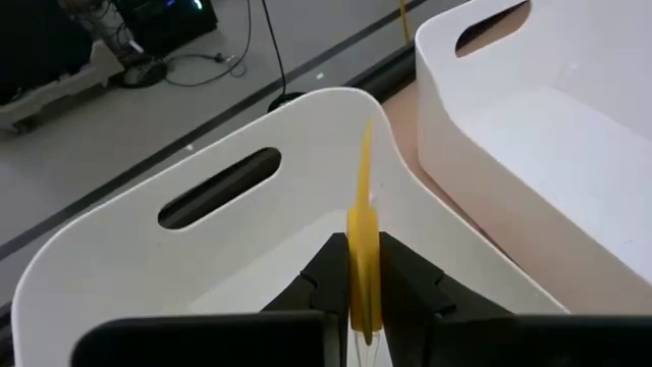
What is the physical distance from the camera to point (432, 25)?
16.1 centimetres

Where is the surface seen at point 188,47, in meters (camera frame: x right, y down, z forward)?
(-0.817, -0.812, 1.912)

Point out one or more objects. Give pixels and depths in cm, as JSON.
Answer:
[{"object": "yellow spatula", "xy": [364, 254], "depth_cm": 9.0}]

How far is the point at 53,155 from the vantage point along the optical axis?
4.965ft

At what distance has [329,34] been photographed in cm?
181.2

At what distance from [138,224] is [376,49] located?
1.734 meters

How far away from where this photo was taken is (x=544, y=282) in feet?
0.503

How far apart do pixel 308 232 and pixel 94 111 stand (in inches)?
76.37

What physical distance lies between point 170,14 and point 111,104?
605 mm

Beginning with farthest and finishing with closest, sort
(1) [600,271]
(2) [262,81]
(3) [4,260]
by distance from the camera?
(2) [262,81]
(3) [4,260]
(1) [600,271]

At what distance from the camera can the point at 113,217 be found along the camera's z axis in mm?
119

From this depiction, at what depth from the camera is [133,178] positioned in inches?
53.61

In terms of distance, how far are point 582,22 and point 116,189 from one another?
153.8cm

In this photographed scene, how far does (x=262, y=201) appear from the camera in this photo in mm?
154

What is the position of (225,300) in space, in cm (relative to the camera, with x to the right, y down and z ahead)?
(-5.2, 5.7, 16.5)

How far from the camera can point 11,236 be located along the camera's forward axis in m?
1.271

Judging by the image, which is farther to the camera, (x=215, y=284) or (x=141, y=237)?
(x=215, y=284)

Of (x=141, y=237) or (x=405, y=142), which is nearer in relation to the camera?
(x=141, y=237)
